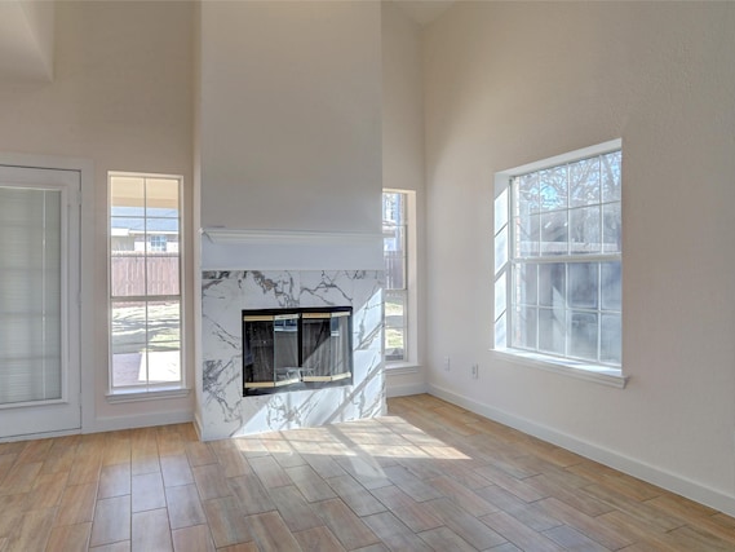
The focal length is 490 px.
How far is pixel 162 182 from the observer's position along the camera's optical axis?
4.17 meters

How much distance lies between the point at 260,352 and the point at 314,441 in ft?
2.67

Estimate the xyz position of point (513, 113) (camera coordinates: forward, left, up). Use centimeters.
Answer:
(393, -115, 129)

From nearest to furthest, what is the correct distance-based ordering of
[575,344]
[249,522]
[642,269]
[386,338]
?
[249,522] < [642,269] < [575,344] < [386,338]

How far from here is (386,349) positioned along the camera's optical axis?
507 centimetres

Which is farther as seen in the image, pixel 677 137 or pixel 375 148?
pixel 375 148

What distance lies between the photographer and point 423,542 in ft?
7.59

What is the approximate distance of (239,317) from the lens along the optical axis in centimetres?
380

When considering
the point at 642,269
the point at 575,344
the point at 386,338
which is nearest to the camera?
the point at 642,269

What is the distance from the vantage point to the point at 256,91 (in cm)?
375

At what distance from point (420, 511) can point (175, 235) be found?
2959mm

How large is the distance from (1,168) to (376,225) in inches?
115

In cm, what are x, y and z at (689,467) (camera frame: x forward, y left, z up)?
(278, -178, -106)

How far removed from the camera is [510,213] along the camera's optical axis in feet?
13.6

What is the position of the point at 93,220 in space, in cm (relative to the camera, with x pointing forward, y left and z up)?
(385, 219, 44)

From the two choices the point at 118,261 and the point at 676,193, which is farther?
the point at 118,261

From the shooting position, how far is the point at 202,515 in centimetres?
255

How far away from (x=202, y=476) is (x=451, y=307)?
2660 millimetres

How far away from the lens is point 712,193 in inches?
105

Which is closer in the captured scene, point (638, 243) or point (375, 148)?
point (638, 243)

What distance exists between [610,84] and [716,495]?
2450 mm

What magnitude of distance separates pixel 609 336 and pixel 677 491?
0.97m

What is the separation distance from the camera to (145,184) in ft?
13.5
